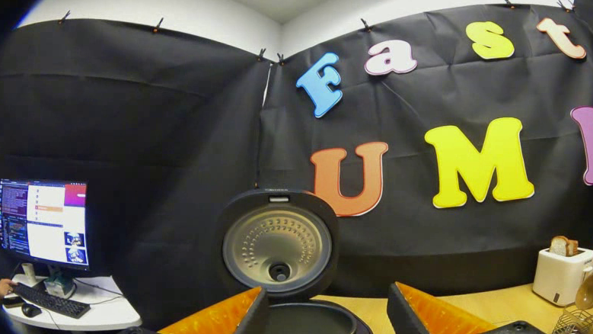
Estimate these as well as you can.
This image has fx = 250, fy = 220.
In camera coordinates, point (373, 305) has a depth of 0.581 m.
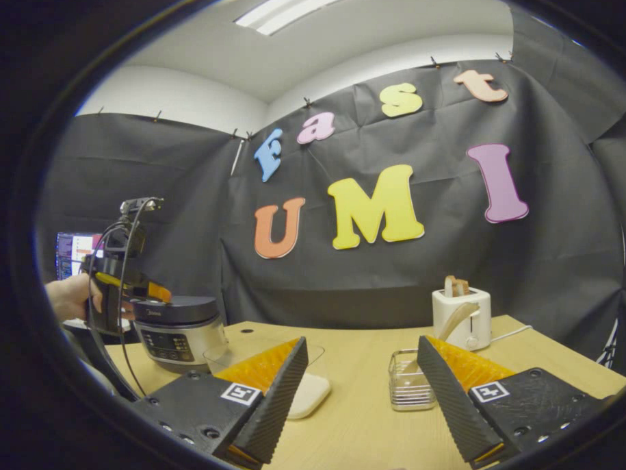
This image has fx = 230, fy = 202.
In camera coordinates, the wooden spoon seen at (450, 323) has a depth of 0.261 m.
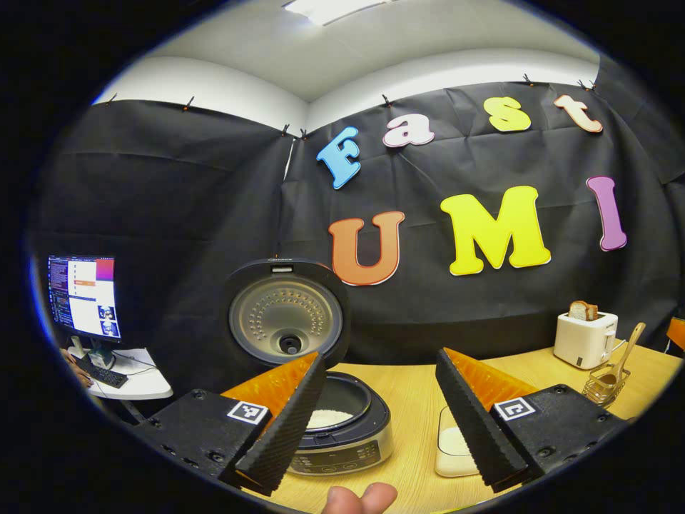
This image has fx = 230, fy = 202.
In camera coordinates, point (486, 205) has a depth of 0.561 m.
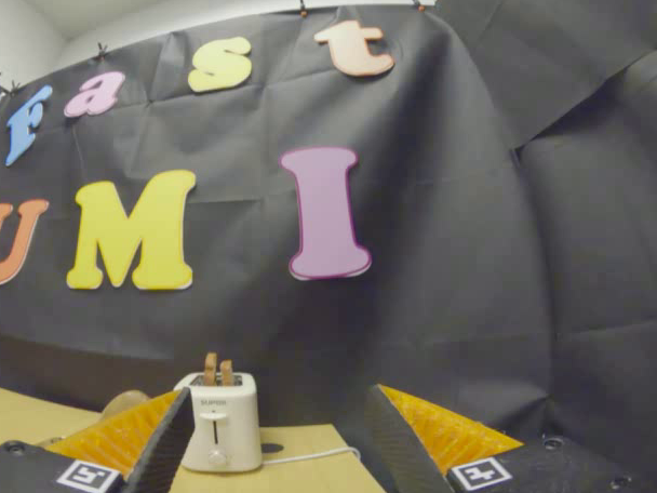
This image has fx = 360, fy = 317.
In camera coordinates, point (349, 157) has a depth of 0.754 m.
